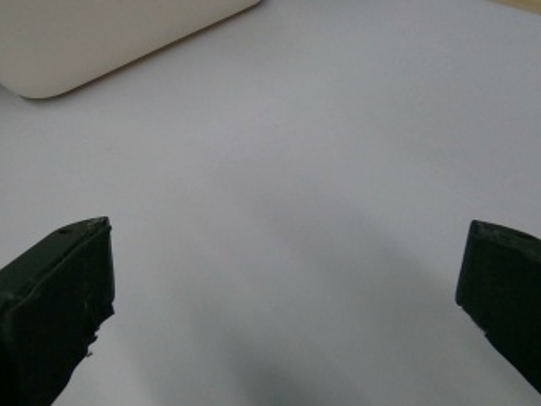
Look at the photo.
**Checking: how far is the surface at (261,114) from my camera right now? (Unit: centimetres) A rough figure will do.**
23 cm

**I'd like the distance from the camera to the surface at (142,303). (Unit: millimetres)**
158 mm

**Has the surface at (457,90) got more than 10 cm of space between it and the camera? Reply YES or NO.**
YES

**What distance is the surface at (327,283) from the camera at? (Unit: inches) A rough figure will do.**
6 in

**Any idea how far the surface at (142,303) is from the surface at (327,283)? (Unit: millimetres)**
81 mm

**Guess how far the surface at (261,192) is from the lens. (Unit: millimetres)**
194 mm

